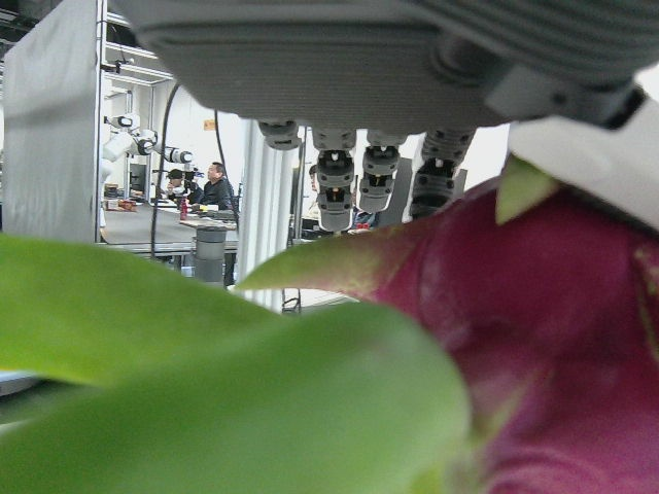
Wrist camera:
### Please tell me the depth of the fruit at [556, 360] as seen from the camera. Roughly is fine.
Around 9 centimeters.

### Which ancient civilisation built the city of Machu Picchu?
Machu Picchu was built by the Inca civilisation.

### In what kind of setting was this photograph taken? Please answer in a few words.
A robotics laboratory or workshop

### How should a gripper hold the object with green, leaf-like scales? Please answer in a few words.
Gently, without squeezing or tearing it

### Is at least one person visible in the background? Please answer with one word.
Yes

